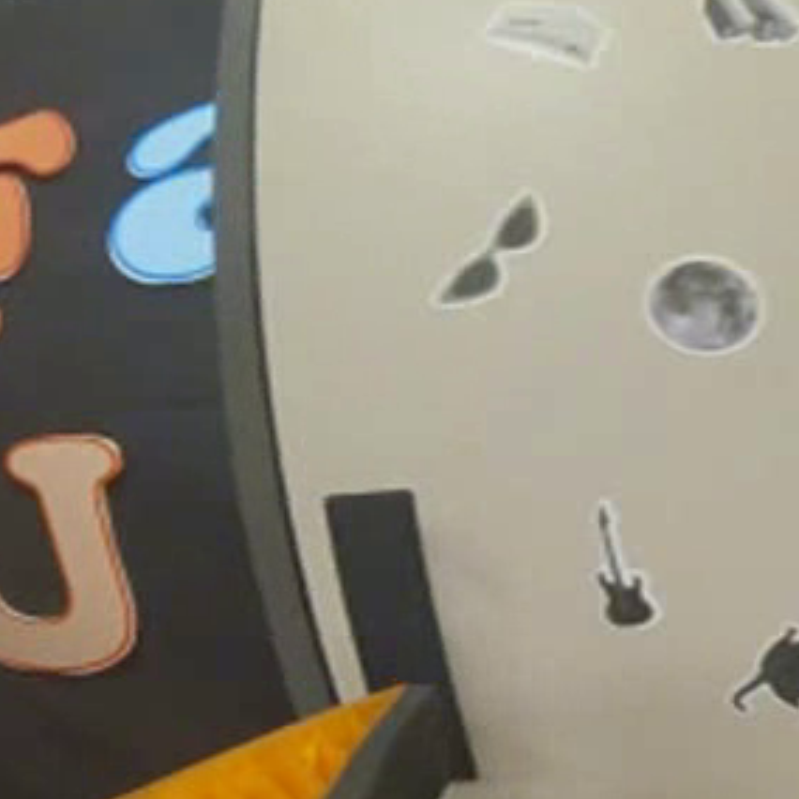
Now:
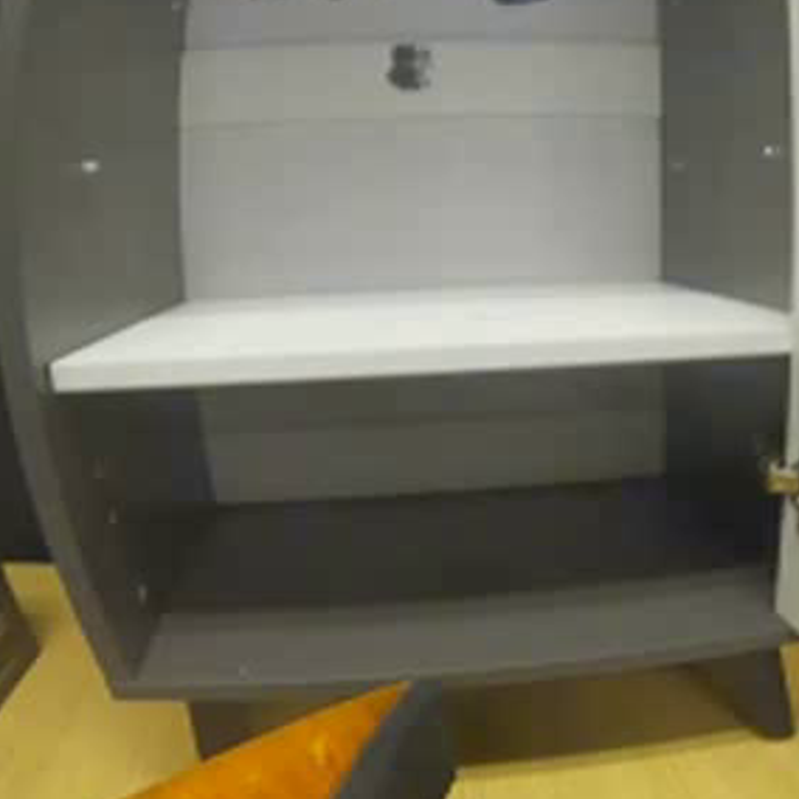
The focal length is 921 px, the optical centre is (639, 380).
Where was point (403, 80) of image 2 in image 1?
hidden
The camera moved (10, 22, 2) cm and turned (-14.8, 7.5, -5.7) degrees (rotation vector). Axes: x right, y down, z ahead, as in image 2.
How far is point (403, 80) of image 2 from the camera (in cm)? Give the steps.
Match in image 1: hidden, so can't triangulate
Depth by eye ≈ 66.1 cm
